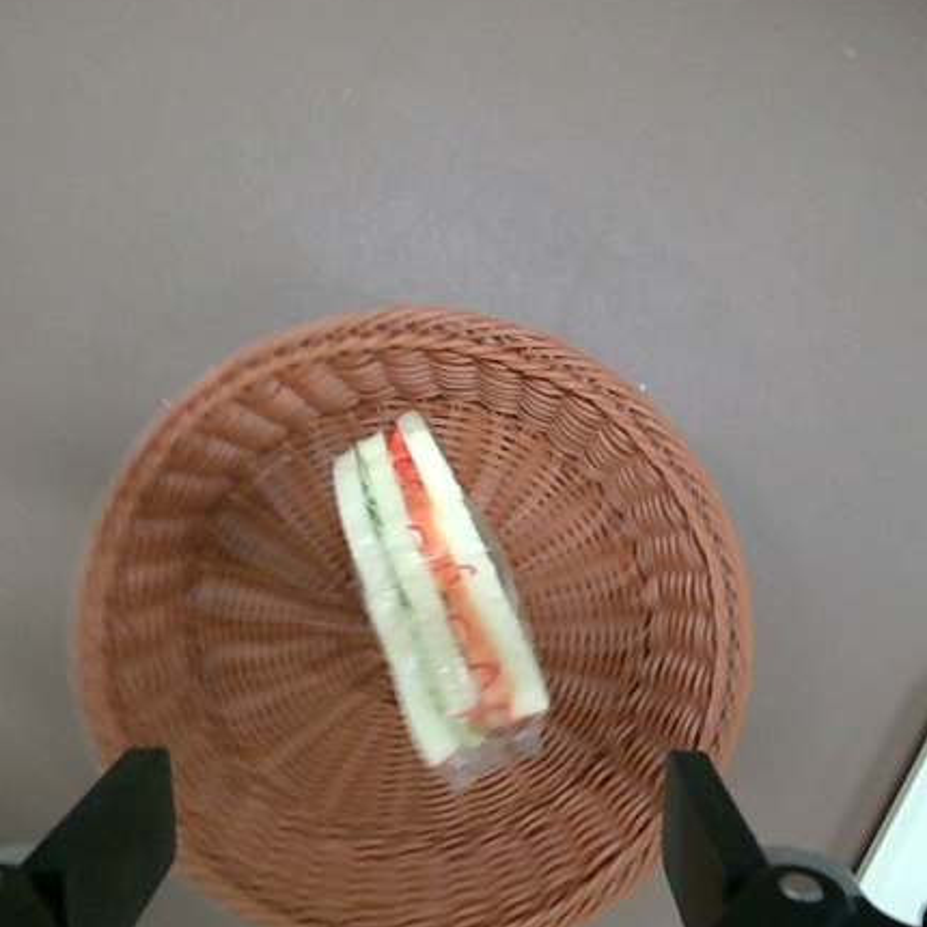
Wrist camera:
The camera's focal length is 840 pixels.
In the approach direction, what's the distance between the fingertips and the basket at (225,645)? Approx. 228 mm.
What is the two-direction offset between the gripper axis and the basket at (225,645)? 111 mm to the left, 57 mm down.
